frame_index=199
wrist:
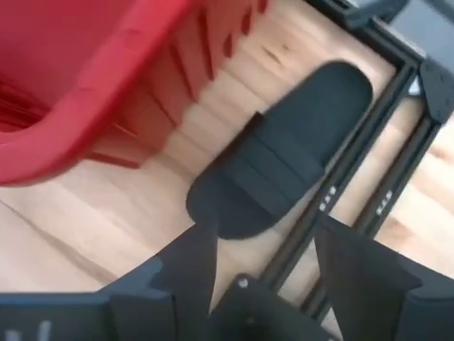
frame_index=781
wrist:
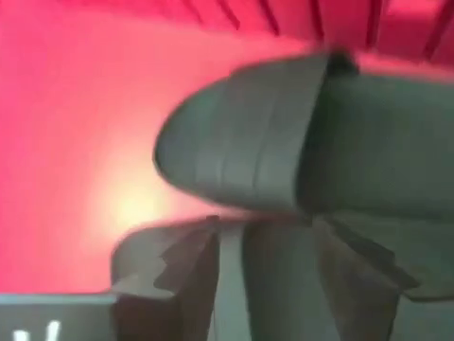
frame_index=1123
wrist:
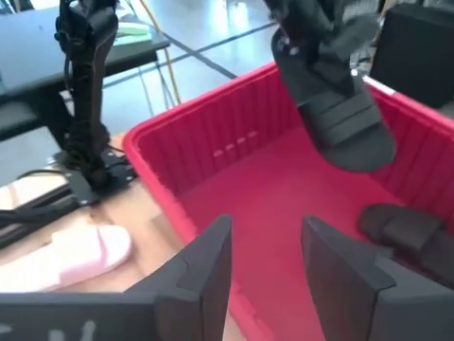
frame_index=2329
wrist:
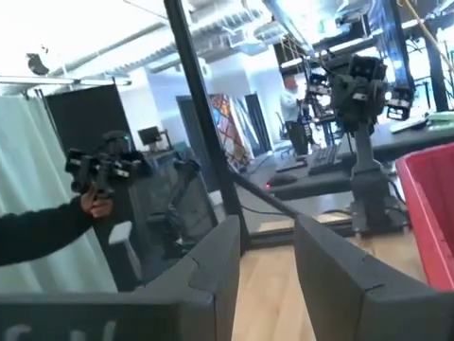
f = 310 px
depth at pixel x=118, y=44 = 493.8 cm
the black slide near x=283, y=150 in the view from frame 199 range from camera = 28.0 cm
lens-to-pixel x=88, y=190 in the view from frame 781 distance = 27.8 cm
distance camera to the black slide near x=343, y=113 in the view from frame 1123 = 39.9 cm
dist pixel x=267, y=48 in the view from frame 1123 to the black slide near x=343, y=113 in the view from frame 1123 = 302.5 cm
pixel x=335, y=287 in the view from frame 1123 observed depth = 7.6 cm
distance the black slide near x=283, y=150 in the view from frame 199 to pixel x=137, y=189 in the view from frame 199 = 15.9 cm
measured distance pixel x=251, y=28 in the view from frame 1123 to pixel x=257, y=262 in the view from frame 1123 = 346.8 cm
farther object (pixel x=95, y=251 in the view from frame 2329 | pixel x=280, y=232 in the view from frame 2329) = Pixel x=95, y=251 in the view from frame 2329
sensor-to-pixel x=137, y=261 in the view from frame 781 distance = 23.2 cm
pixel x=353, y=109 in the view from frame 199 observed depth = 32.7 cm
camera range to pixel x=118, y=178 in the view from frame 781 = 26.7 cm
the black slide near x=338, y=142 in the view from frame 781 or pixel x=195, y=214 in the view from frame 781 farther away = Pixel x=195, y=214 in the view from frame 781
